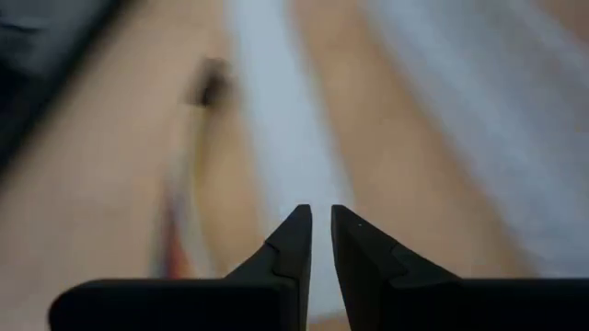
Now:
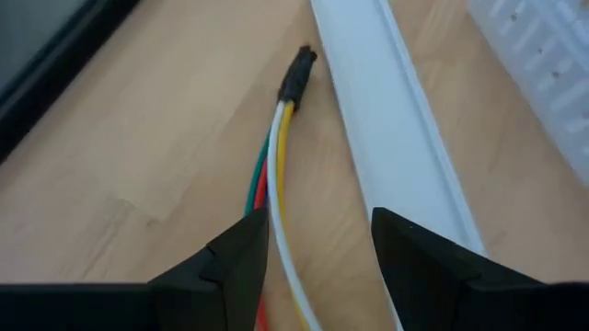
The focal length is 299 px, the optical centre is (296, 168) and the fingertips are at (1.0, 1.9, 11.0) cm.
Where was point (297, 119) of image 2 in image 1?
[215, 118]
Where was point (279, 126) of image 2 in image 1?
[194, 129]
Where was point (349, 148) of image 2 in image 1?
[253, 142]
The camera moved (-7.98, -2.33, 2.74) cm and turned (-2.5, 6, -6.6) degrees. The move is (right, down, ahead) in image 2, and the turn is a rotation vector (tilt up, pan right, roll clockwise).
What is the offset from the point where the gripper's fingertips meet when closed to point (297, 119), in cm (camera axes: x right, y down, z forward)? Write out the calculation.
Same point in image 1: (215, 118)
Lens distortion: small
Corrected for the turn = (215, 118) rotated by (2.5, -6, 6.6) degrees = (187, 91)
Parallax in x = 187 − 297 = -110 px
Pixels from centre = 187 − 296 = -109 px
Depth = (focal length × move right − pixels from centre × move ahead) / parallax = (299 × (-7.98) − (-109) × 2.74) / (-110) = (-2386.02 − (-298.66)) / (-110) = -2087.36 / (-110) = 19.0 cm
Right of the camera = (x − centre x) × depth / focal length = (297 − 296) × 19.0 / 299 = 0.1 cm
Down from the camera = (y − centre y) × depth / focal length = (119 − 168) × 19.0 / 299 = -3.1 cm
From the fingertips = (right, down, depth) − fingertips = (0.1, -3.1, 19.0) − (1.0, 1.9, 11.0) = (-0.9, -5.0, 8.0) cm
Would closing now pinch that exact spot? no
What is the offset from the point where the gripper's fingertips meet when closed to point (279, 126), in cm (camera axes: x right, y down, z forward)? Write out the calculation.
Same point in image 1: (194, 129)
Lens distortion: small
Corrected for the turn = (194, 129) rotated by (2.5, -6, 6.6) degrees = (163, 100)
Parallax in x = 163 − 279 = -116 px
Pixels from centre = 163 − 296 = -133 px
Depth = (focal length × move right − pixels from centre × move ahead) / parallax = (299 × (-7.98) − (-133) × 2.74) / (-116) = (-2386.02 − (-364.42)) / (-116) = -2021.6 / (-116) = 17.4 cm
Right of the camera = (x − centre x) × depth / focal length = (279 − 296) × 17.4 / 299 = -1.0 cm
Down from the camera = (y − centre y) × depth / focal length = (126 − 168) × 17.4 / 299 = -2.4 cm
From the fingertips = (right, down, depth) − fingertips = (-1.0, -2.4, 17.4) − (1.0, 1.9, 11.0) = (-2.0, -4.3, 6.4) cm
Would closing now pinch that exact spot? no
